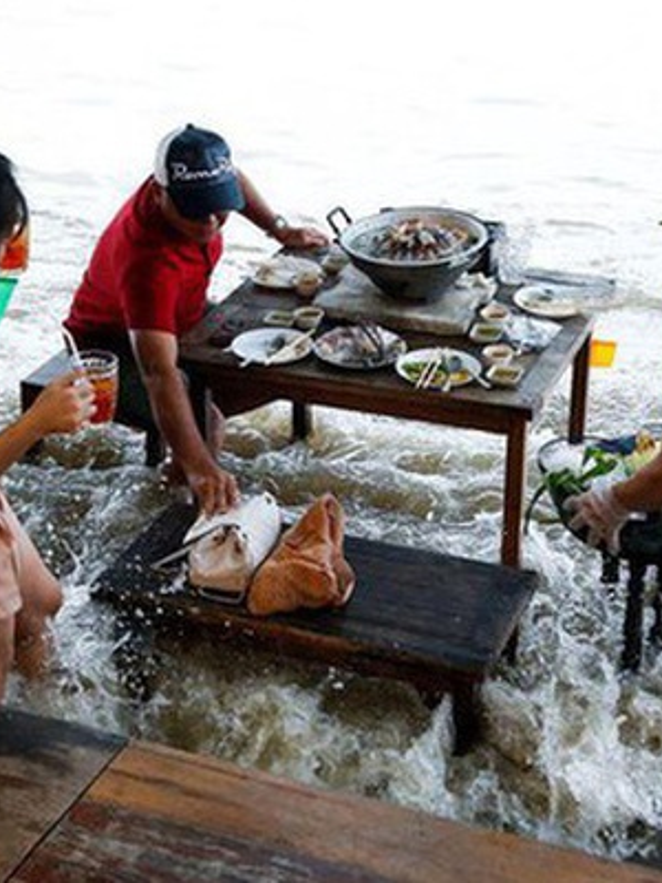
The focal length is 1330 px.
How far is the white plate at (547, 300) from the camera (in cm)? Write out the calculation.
Edge pixels: (513, 293), (581, 312)
Real size ≈ 28.1 cm
Size in the image = √((581 − 513)² + (312 − 293)²) = 71 px
Distance from the camera = focal length × real size / size in the image = 1330 × 28.1 / 71 = 526.4 cm
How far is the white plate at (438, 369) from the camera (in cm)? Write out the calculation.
Edge pixels: (394, 363), (481, 375)
Real size ≈ 31.3 cm
Size in the image = √((481 − 394)² + (375 − 363)²) = 88 px
Distance from the camera = focal length × real size / size in the image = 1330 × 31.3 / 88 = 473.1 cm
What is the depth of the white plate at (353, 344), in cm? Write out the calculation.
Edge pixels: (312, 347), (407, 347)
Real size ≈ 34.6 cm
Size in the image = 407 − 312 = 95 px
Distance from the camera = focal length × real size / size in the image = 1330 × 34.6 / 95 = 484.4 cm
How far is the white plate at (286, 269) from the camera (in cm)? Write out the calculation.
Edge pixels: (253, 271), (322, 271)
Real size ≈ 29.1 cm
Size in the image = 322 − 253 = 69 px
Distance from the camera = focal length × real size / size in the image = 1330 × 29.1 / 69 = 560.9 cm
